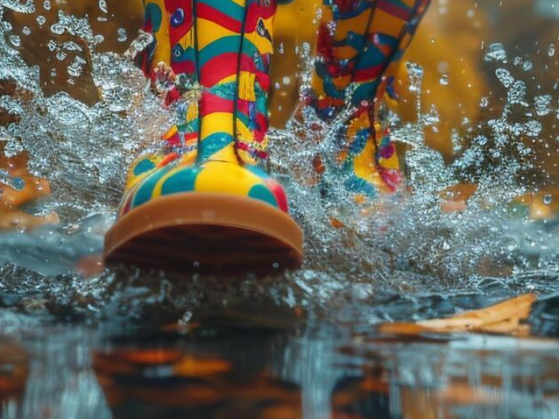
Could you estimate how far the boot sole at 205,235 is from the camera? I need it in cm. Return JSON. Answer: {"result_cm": 61.2}
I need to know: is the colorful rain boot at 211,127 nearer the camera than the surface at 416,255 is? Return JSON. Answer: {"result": true}
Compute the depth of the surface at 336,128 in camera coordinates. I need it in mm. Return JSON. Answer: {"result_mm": 931}
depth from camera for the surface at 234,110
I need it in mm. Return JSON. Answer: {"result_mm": 690}
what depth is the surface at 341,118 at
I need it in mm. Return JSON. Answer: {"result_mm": 923}
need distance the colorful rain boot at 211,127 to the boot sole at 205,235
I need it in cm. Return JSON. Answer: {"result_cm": 8.7}
